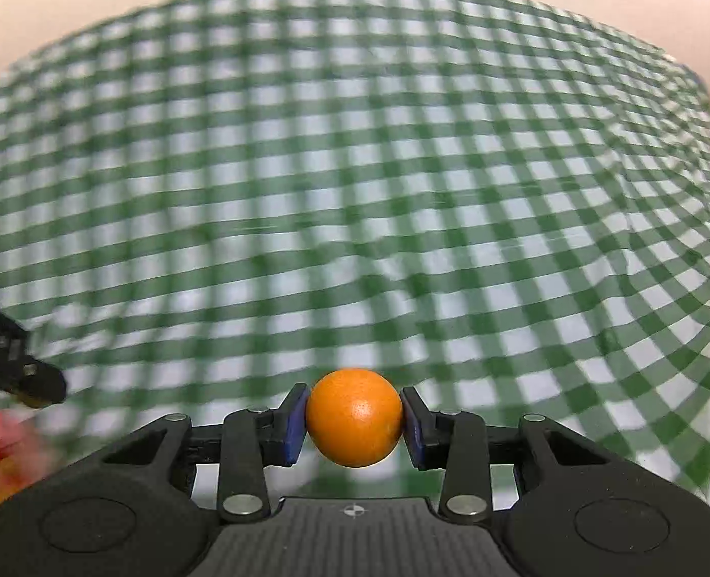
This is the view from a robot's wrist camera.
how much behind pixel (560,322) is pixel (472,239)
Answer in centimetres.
8.7 cm
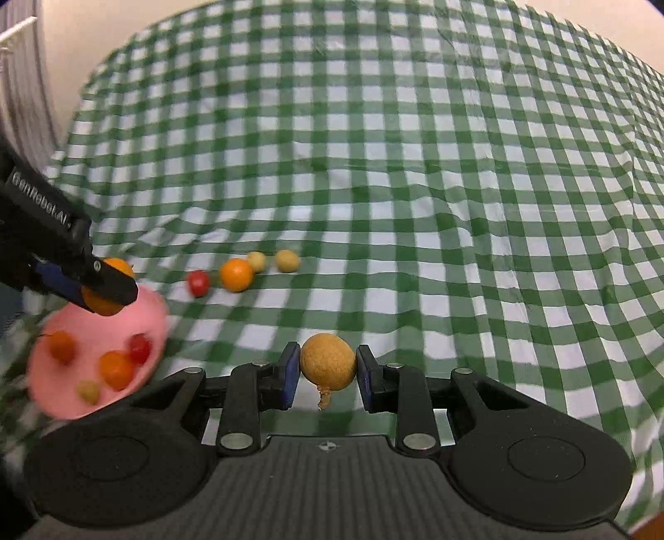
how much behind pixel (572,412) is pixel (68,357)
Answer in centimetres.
6.7 cm
